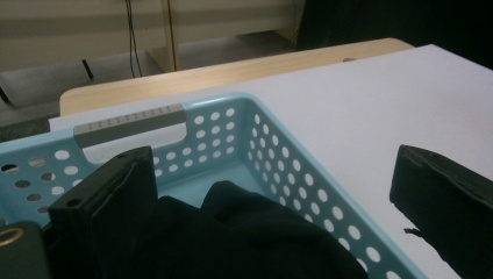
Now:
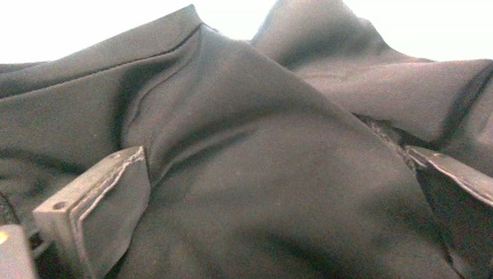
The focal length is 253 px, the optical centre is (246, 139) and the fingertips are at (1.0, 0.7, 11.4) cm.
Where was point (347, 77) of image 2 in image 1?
[256, 221]
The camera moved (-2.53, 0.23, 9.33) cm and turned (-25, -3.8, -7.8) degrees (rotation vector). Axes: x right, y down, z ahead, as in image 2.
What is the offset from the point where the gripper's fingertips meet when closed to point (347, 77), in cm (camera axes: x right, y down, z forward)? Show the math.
In image 1: (256, 221)
Lens distortion: small
Corrected for the turn = (256, 221) rotated by (25, 3.8, 7.8) degrees = (269, 110)
Parallax in x = 269 - 347 = -78 px
Pixels from centre = 269 - 246 = 23 px
Depth = (focal length * move right - pixels from centre * move ahead) / parallax = (253 * (-2.53) - 23 * 9.33) / (-78) = (-640.09 - 214.59) / (-78) = -854.68 / (-78) = 11.0 cm
Right of the camera = (x - centre x) * depth / focal length = (347 - 246) * 11.0 / 253 = 4.4 cm
Down from the camera = (y - centre y) * depth / focal length = (77 - 139) * 11.0 / 253 = -2.7 cm
From the fingertips = (right, down, depth) - fingertips = (4.4, -2.7, 11.0) - (1.0, 0.7, 11.4) = (3.4, -3.4, -0.4) cm
If I closed now, would that point be between the fingertips? no
